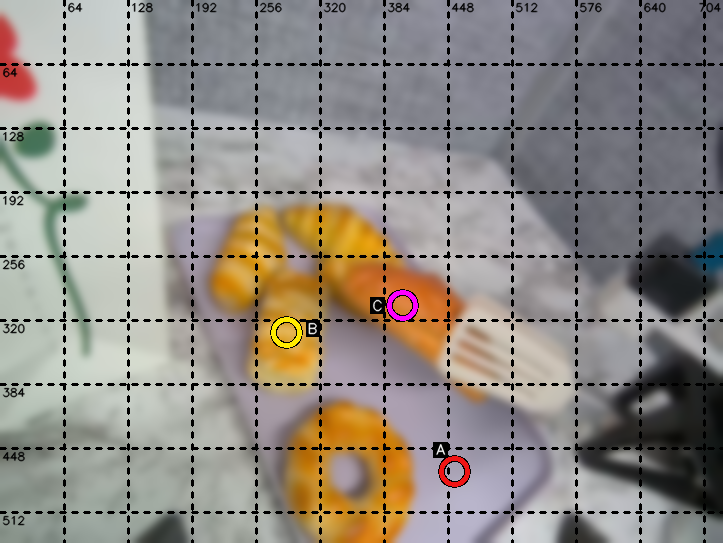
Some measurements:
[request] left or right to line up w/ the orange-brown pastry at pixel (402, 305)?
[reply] Right
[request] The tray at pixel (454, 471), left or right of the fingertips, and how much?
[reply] 3.2 in right
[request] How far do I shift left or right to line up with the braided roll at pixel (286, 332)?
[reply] 2.5 in left
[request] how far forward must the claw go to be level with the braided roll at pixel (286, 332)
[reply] About 8.3 in
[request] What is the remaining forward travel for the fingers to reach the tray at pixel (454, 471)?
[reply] About 7.5 in
